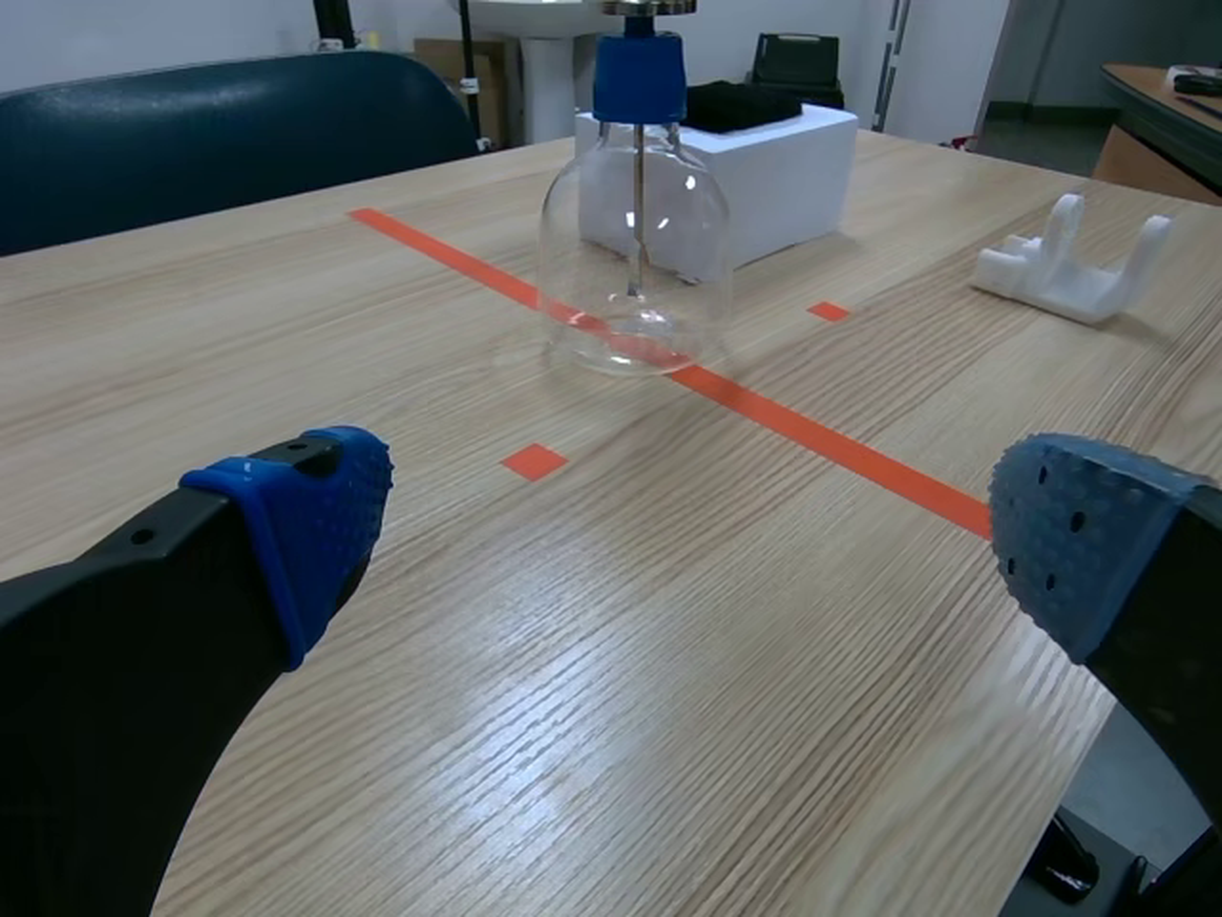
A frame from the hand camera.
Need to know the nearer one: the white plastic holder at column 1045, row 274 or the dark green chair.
the white plastic holder

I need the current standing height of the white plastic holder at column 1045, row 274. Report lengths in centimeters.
5.9cm

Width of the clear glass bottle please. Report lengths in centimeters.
8.5cm

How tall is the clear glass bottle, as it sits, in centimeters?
10.3cm

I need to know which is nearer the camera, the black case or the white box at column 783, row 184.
the white box

